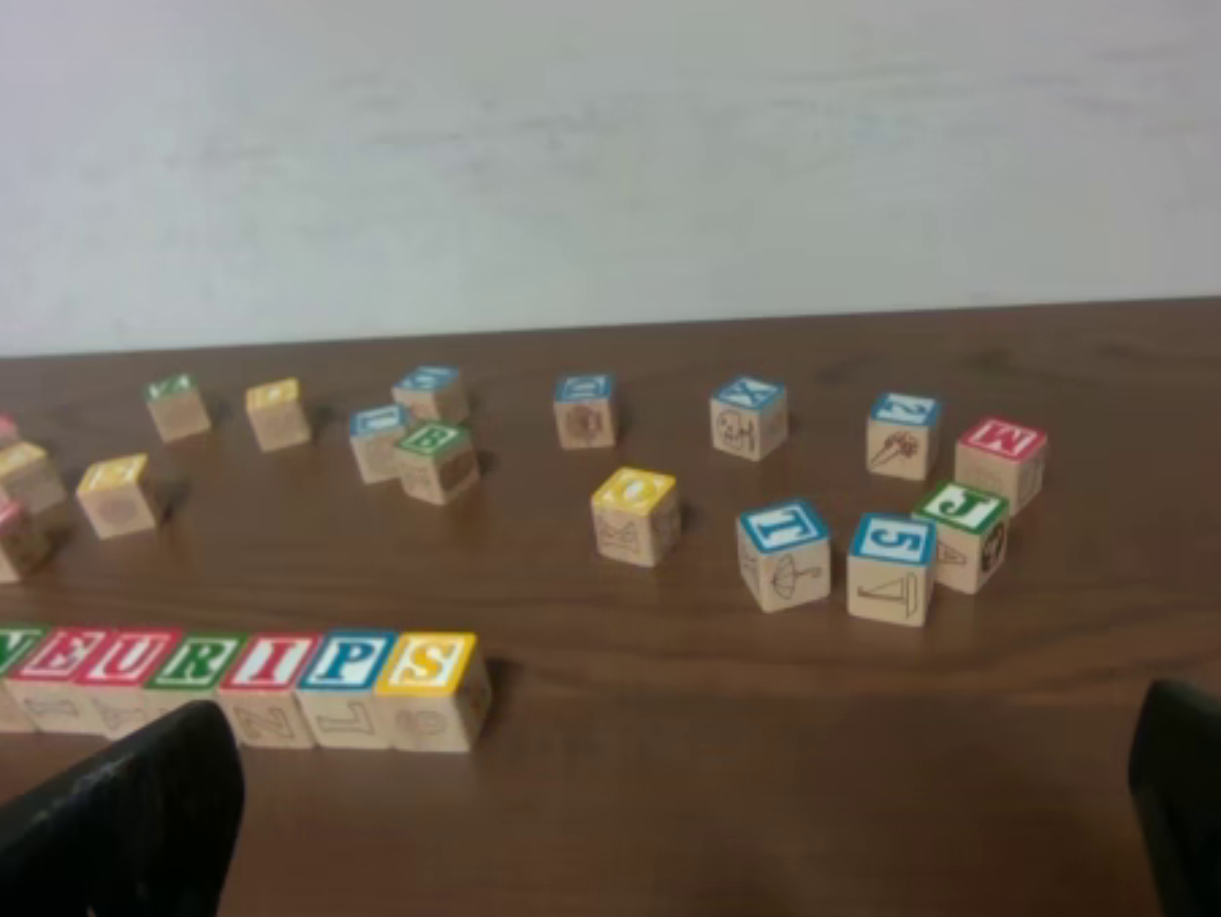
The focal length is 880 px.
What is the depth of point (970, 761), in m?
0.291
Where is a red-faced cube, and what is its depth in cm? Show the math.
Location: (997, 457)
Edge pixels: (955, 451), (1044, 476)
Size in the image = sqrt((1044 - 955)^2 + (476 - 451)^2) = 92 px
True size: about 4.3 cm
Distance from the camera = focal length * true size / size in the image = 880 * 4.3 / 92 = 41.1 cm
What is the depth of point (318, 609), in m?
0.396
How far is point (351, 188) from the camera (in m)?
0.613
